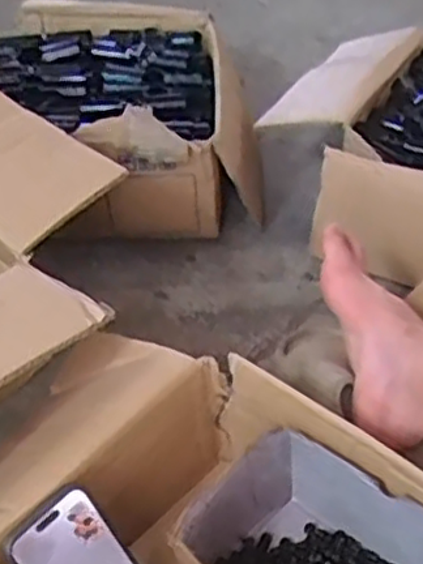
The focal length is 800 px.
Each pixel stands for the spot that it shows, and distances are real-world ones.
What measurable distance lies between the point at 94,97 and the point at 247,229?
0.262 m

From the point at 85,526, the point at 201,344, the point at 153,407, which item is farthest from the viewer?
the point at 201,344

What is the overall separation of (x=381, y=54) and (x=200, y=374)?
0.625m

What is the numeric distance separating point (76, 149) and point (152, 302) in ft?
0.601

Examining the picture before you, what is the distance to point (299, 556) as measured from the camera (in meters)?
0.651

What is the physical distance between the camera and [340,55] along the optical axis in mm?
1135

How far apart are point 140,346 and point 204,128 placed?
1.288 ft

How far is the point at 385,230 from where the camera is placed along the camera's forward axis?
0.906 meters

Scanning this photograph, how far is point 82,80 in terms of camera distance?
1.070m

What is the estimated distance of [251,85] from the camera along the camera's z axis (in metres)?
1.354

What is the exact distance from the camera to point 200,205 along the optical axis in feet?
3.203

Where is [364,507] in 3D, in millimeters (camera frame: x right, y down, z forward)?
(123, 182, 622)

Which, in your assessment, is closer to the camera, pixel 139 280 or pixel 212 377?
pixel 212 377

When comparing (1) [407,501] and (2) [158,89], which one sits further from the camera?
(2) [158,89]

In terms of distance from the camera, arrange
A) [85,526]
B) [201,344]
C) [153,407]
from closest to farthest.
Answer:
1. [85,526]
2. [153,407]
3. [201,344]

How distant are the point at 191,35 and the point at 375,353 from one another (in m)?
0.658

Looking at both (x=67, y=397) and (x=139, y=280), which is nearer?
(x=67, y=397)

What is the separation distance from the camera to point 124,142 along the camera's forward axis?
36.16 inches

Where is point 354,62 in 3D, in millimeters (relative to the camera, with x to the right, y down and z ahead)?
(197, -298, 1120)

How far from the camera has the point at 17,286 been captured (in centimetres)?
72.7

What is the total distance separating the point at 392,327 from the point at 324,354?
3.84 inches

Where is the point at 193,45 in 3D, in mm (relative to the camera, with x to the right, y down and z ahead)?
(-20, -325, 1169)

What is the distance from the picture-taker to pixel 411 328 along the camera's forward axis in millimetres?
700
